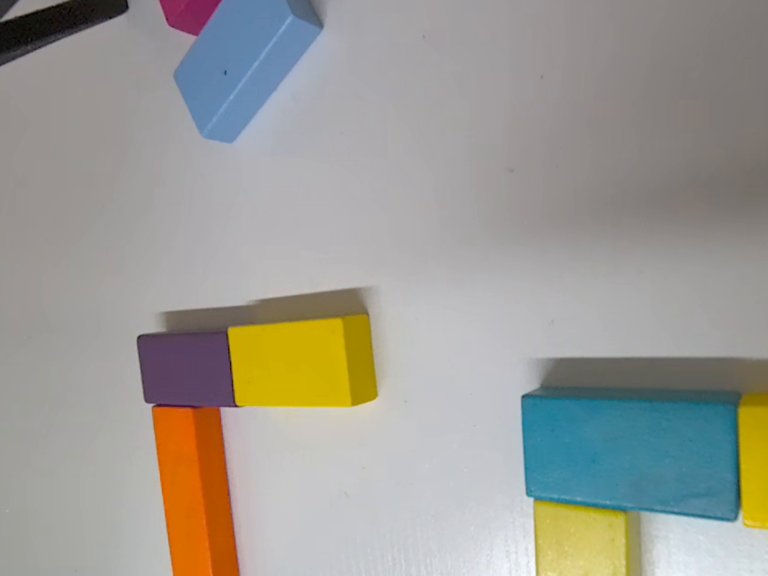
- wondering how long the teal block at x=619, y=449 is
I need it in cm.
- 5.6 cm end to end.
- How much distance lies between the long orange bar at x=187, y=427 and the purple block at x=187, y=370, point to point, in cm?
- ~2.3 cm
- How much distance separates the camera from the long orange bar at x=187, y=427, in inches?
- About 10.2 in.
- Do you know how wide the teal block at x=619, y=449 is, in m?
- 0.030 m
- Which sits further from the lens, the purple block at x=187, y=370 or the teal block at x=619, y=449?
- The purple block is the more distant one.
